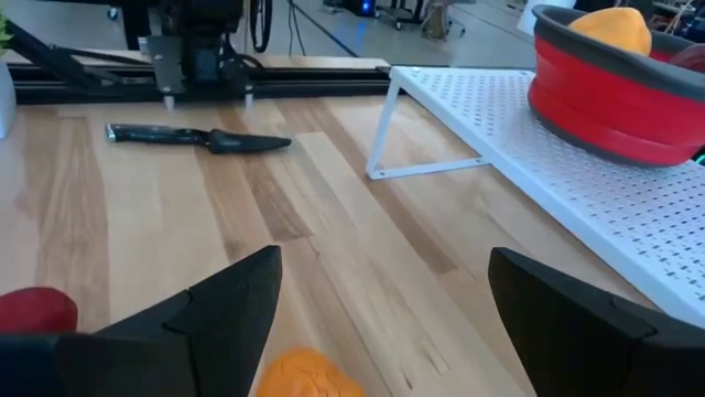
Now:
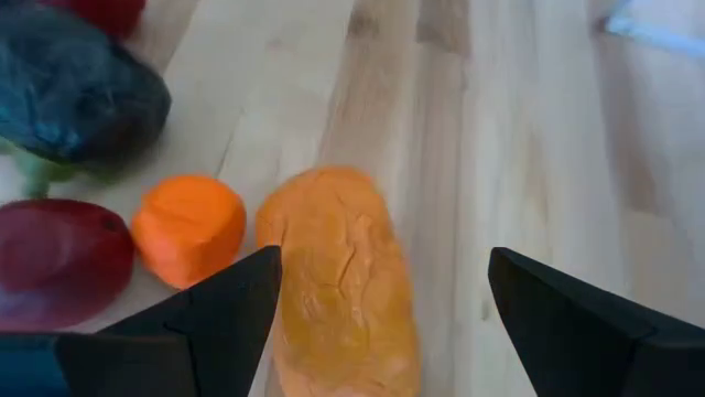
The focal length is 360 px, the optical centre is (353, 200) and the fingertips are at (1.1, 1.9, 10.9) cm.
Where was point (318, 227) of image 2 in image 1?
[299, 393]
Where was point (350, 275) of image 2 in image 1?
out of view
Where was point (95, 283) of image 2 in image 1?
out of view
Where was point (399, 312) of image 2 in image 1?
out of view
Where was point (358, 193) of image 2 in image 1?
[308, 360]
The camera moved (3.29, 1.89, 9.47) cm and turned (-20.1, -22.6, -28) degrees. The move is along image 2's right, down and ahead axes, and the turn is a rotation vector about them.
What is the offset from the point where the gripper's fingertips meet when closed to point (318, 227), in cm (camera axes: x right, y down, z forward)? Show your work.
Match in image 1: (299, 393)
Lens distortion: small
With the camera's turn undone = (299, 393) rotated by (20.1, 22.6, 28) degrees = (390, 244)
Parallax in x = 390 − 318 = 72 px
Pixels from centre = 390 − 353 = 37 px
Depth = (focal length × move right − pixels from centre × move ahead) ÷ parallax = (360 × 3.29 − 37 × 9.47) ÷ 72 = (1184.4 − 350.39) ÷ 72 = 834.01 ÷ 72 = 11.6 cm
Right of the camera = (x − centre x) × depth ÷ focal length = (318 − 353) × 11.6 ÷ 360 = -1.1 cm
Down from the camera = (y − centre y) × depth ÷ focal length = (227 − 200) × 11.6 ÷ 360 = 0.9 cm
Offset = (right, down, depth) − fingertips = (-1.1, 0.9, 11.6) − (1.1, 1.9, 10.9) = (-2.2, -1.0, 0.7) cm
If I closed now, would that point be between the fingertips? maybe
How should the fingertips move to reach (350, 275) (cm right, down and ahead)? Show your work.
Match in image 1: out of view, so can't triangulate
Depth ≈ 11.3 cm
Right of the camera = (x − centre x) × depth ÷ focal length = (350 − 353) × 11.3 ÷ 360 = -0.1 cm
Down from the camera = (y − centre y) × depth ÷ focal length = (275 − 200) × 11.3 ÷ 360 = 2.4 cm
Offset = (right, down, depth) − fingertips = (-0.1, 2.4, 11.3) − (1.1, 1.9, 10.9) = (-1.2, 0.5, 0.4) cm
If I closed now, would that point be between the fingertips? yes
